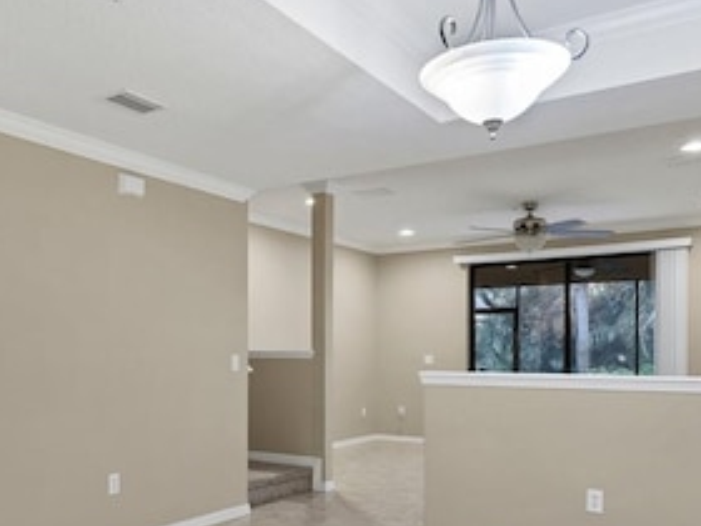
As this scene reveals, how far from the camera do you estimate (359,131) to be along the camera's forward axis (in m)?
4.08

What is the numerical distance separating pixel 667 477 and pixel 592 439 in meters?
0.40

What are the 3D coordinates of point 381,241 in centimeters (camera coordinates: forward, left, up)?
(940, -36, 22)

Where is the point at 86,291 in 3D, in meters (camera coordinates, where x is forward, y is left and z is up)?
(4.04, 1.58, -0.18)

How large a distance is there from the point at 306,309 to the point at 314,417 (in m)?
2.44

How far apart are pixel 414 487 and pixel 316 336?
1.67 m

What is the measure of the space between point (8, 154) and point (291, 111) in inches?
59.9

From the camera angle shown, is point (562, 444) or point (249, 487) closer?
point (562, 444)

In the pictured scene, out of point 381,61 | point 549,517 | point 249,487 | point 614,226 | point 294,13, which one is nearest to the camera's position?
point 294,13

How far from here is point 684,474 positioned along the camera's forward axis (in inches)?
148

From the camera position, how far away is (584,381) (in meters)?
4.05

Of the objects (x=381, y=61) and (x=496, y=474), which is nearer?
(x=381, y=61)

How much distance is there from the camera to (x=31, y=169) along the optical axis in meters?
3.78

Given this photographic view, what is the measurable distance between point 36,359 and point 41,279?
1.47ft

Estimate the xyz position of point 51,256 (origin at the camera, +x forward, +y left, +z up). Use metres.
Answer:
(3.84, 1.70, 0.03)

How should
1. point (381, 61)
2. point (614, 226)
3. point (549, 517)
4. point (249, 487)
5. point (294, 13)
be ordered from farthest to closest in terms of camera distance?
point (614, 226) → point (249, 487) → point (549, 517) → point (381, 61) → point (294, 13)

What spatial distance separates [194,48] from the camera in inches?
116

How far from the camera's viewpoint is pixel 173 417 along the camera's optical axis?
459 cm

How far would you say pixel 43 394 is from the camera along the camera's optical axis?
3710 millimetres

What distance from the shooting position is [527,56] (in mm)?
2501

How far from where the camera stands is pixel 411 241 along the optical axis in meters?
9.47

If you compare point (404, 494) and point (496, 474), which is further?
point (404, 494)

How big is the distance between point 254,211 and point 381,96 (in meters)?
4.04
